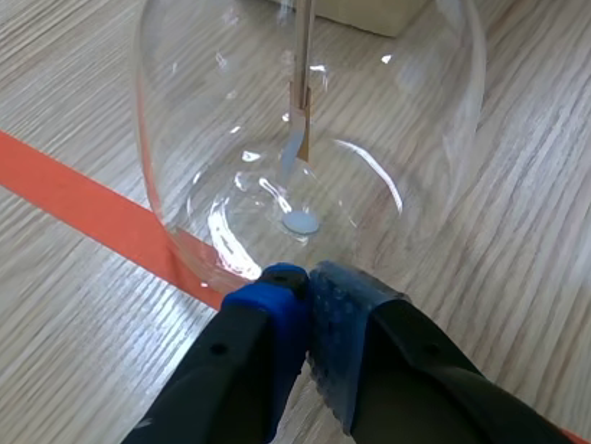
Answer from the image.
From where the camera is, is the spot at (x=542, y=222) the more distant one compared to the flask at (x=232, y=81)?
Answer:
no
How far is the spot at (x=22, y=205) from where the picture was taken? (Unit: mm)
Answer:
199 mm
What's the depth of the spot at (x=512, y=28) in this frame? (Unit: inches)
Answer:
10.4 in
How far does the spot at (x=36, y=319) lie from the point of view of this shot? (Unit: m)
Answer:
0.171 m
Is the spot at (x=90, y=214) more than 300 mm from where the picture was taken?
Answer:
no
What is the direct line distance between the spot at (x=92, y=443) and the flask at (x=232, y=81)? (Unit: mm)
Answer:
177 mm
